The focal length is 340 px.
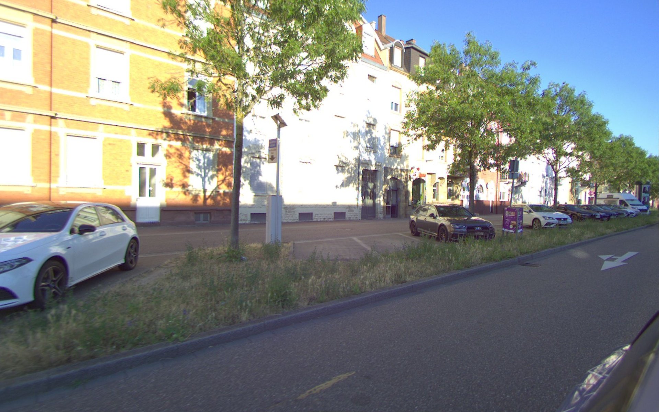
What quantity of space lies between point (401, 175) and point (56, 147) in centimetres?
2157

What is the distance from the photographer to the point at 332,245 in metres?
11.4

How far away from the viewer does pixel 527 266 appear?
8.47 meters

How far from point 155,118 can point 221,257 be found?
10.3 metres

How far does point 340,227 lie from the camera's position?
700 inches

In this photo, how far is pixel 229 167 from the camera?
1766 centimetres

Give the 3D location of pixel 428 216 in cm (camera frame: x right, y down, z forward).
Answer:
(426, 58, 1397)

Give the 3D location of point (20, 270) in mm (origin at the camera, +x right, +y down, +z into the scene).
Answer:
(-3766, 806, 4205)

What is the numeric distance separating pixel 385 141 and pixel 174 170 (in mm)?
15440

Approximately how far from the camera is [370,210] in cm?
2519

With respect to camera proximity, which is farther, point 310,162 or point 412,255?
point 310,162

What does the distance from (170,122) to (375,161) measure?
14160 millimetres

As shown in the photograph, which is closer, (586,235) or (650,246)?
(650,246)

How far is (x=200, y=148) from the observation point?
16845 mm

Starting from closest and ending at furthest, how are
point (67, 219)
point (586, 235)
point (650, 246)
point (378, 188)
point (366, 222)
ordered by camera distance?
point (67, 219) < point (650, 246) < point (586, 235) < point (366, 222) < point (378, 188)

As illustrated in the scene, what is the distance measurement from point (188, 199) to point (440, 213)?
11494 mm

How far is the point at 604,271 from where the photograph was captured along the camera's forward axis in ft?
25.5

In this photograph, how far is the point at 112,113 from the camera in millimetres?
14259

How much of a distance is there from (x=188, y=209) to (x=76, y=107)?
19.2ft

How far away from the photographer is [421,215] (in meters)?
14.8

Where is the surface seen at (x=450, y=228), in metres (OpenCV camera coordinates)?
(4.46, 0.90, 12.09)

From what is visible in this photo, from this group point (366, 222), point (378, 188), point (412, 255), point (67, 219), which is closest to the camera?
point (67, 219)

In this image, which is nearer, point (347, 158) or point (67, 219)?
point (67, 219)
